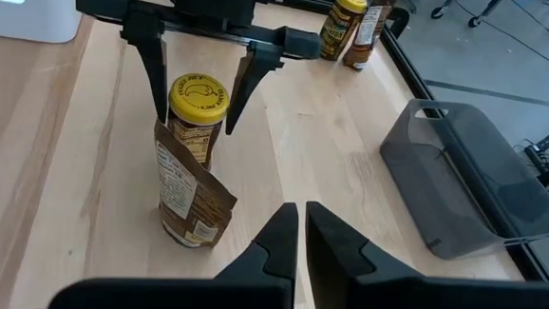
The distance from the camera to the surface at <152, 164> is 32 cm.
The range from the camera to the surface at <89, 48> is 40 cm.
The depth of the surface at <216, 246> is 29 cm.
Going straight from the surface at <460, 66> to the surface at <528, 130> covers 78 cm.
The camera sees the surface at <377, 227> at a depth of 36 cm.
Compared with the surface at <480, 170>, the surface at <460, 66> is farther from the lens by 237 cm.
